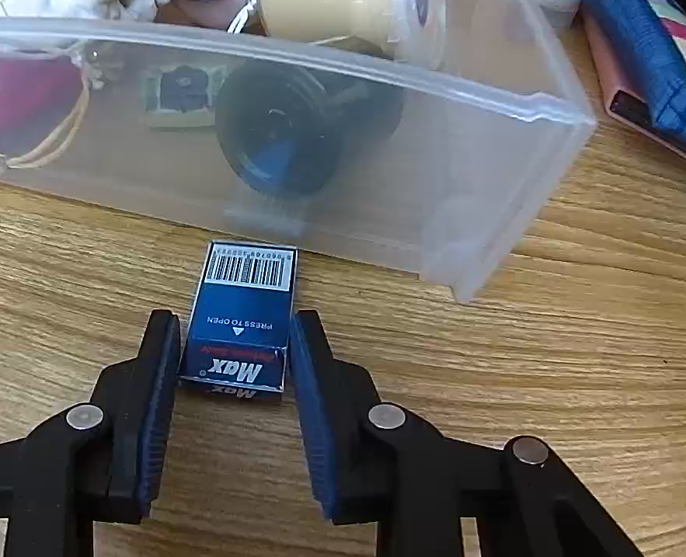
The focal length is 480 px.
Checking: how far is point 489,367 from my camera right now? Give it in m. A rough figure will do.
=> Depth: 0.14m.
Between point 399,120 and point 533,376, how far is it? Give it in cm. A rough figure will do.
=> Somewhere around 9cm.
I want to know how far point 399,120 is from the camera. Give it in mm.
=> Approximately 98mm.
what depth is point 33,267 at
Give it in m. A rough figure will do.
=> Estimated at 0.13m.
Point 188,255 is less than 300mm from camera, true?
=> Yes.
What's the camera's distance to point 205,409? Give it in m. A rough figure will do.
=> 0.12m from the camera.
